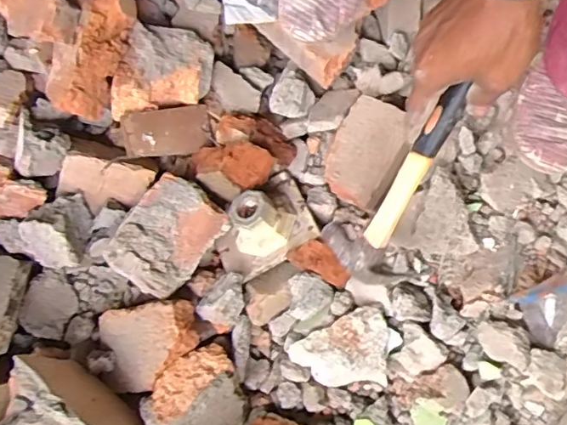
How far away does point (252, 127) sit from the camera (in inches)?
26.62

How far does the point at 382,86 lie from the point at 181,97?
263 millimetres

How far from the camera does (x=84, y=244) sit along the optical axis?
2.245ft

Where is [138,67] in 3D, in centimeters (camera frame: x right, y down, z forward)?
(-18.5, -18.5, 66.3)

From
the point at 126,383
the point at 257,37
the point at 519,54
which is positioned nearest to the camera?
the point at 519,54

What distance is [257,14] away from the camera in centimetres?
69.1

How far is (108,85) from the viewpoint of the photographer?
2.170 feet

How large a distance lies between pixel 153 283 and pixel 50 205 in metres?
0.165

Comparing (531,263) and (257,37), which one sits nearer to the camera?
(531,263)

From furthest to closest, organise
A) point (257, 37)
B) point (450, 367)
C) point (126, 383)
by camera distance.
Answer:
point (257, 37), point (126, 383), point (450, 367)

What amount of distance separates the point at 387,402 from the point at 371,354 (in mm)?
64

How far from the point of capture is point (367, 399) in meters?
0.646

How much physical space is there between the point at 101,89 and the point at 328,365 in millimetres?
443

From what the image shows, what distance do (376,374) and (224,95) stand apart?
40.0 centimetres

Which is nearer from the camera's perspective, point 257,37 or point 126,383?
point 126,383

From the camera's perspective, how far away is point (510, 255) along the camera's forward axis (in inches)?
23.21

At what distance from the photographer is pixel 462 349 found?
58.9cm

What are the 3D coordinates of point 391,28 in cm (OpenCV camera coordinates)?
(14.4, -24.7, 71.7)

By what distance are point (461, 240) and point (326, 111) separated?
9.33 inches

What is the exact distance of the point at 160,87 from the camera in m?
0.672

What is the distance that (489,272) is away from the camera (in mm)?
592

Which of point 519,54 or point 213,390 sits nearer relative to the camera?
point 519,54

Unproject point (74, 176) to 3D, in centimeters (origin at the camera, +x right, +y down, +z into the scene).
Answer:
(-26.9, -4.7, 66.5)
